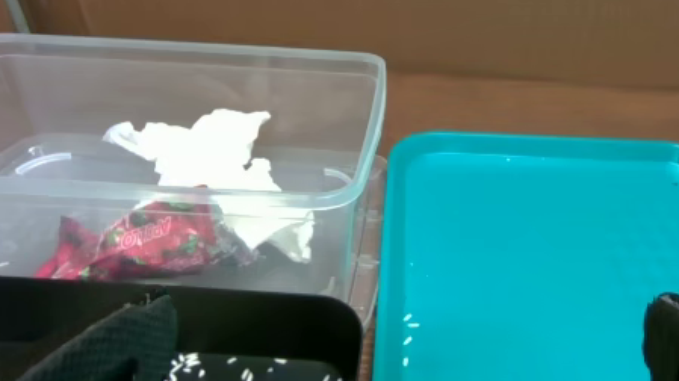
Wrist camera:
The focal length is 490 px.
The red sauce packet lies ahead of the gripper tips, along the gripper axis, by 13cm.
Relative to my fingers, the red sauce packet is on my left.
